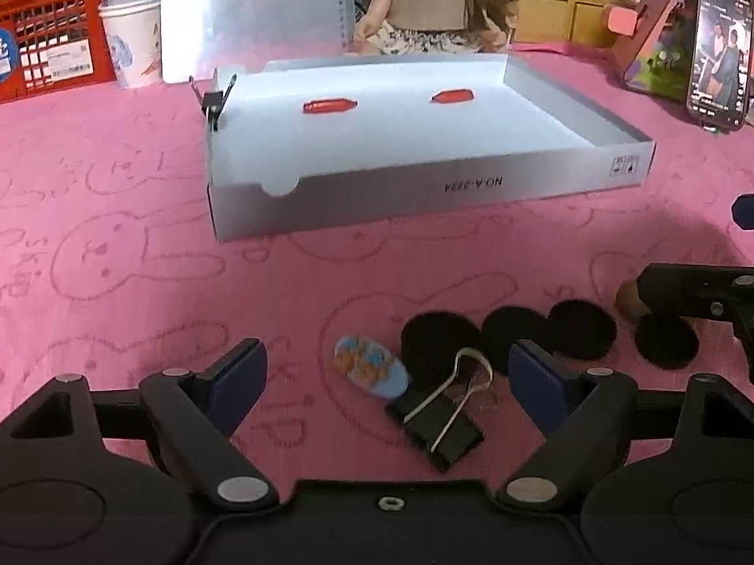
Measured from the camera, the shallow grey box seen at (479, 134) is 386 mm away.
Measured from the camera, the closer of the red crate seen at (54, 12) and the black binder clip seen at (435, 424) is the black binder clip.
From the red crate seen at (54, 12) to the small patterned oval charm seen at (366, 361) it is 563 mm.
